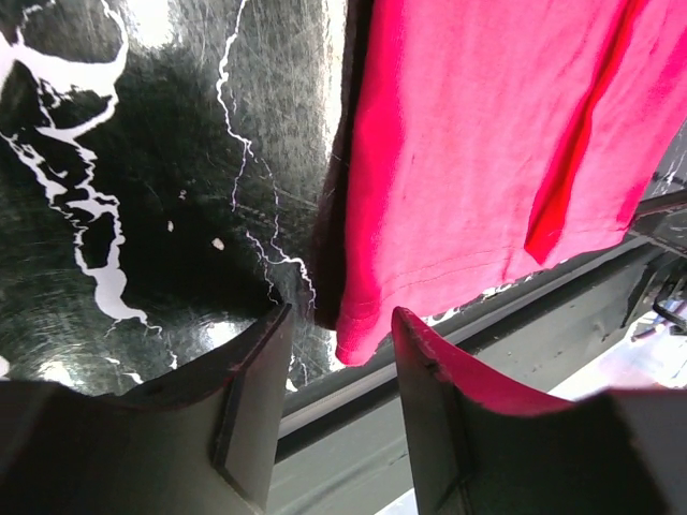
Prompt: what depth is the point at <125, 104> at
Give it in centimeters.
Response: 9.2 centimeters

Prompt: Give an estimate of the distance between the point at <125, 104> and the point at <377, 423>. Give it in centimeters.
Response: 19.8 centimeters

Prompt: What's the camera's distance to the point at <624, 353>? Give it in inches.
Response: 18.7 inches

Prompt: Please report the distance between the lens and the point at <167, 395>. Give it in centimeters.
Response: 6.8 centimeters

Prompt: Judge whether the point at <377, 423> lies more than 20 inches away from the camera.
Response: No

